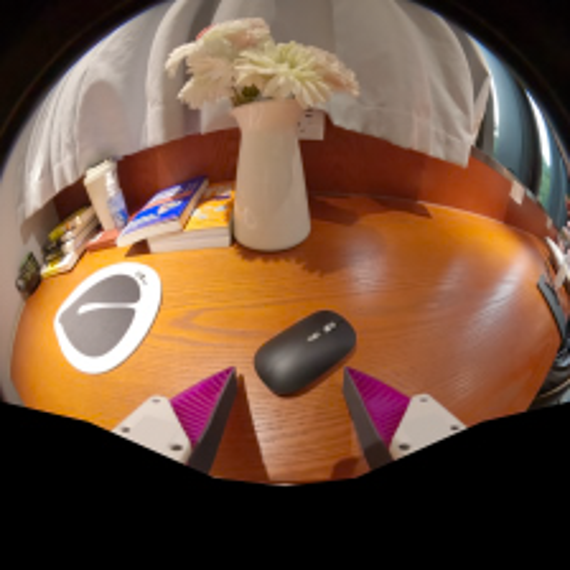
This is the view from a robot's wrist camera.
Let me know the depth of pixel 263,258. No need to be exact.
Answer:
33 centimetres
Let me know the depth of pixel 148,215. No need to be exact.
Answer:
35 centimetres
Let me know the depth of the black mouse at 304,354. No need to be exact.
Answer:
19 centimetres
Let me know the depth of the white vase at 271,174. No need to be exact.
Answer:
27 centimetres
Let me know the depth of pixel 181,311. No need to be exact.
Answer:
26 centimetres
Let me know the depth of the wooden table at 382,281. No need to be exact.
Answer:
29 centimetres
